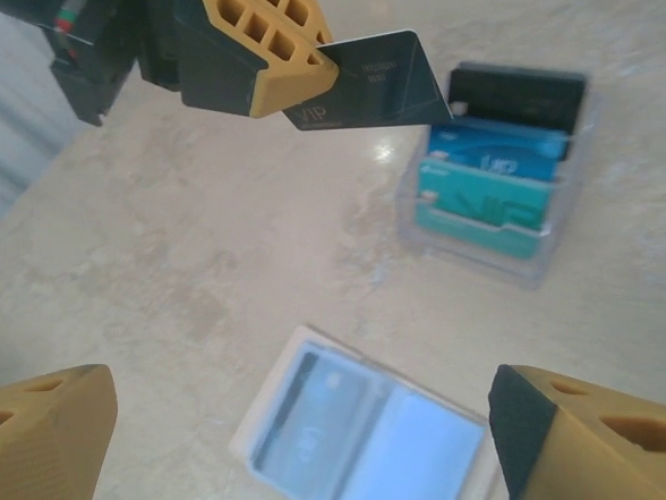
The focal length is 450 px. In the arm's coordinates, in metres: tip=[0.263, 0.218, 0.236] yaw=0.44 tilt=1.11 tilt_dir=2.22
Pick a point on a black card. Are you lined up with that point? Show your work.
Black card: pixel (385, 86)
Where the gripper would land, going straight down: (446, 477)
Gap right in the image ≈ 0.021 m, after correcting for the viewing angle (in raw pixels, the point is left of the landing spot)
Gap up in the image ≈ 0.132 m
Image right, in the arm's axes = (cos(yaw), sin(yaw)) = (cos(0.44), sin(0.44)) = (0.905, 0.426)
Image up, in the arm's axes = (-sin(yaw), cos(yaw)) = (-0.426, 0.905)
Move = gap right · image right + gap up · image up = 0.021 · (0.905, 0.426) + 0.132 · (-0.426, 0.905) = (-0.037, 0.128) m
New position = tip + move = (0.263, 0.218) + (-0.037, 0.128) = (0.226, 0.346) m
Length of the move = √((-0.037)² + 0.128²) = 0.133 m
Lined up (within 0.02 m)? 0.133 ≥ 0.02, so no
